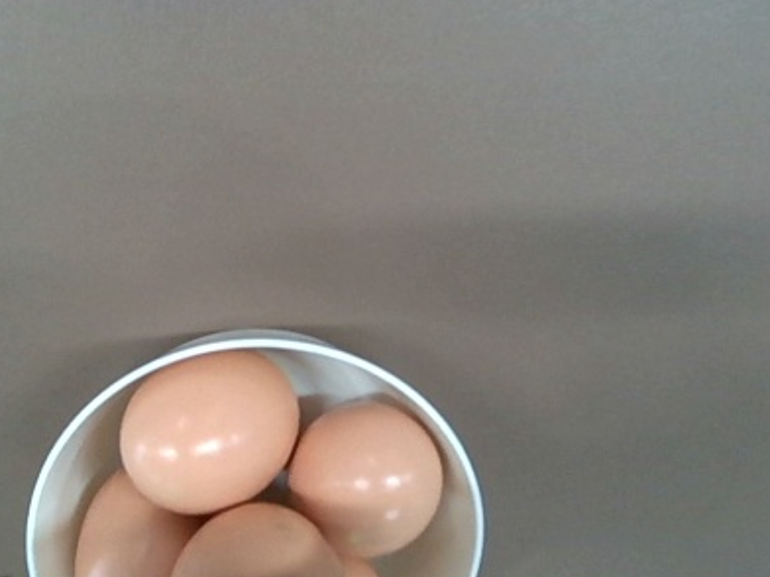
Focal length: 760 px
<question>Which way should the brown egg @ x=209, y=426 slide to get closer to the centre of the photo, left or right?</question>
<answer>Right.</answer>
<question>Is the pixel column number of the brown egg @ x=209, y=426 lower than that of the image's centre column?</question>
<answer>Yes.</answer>
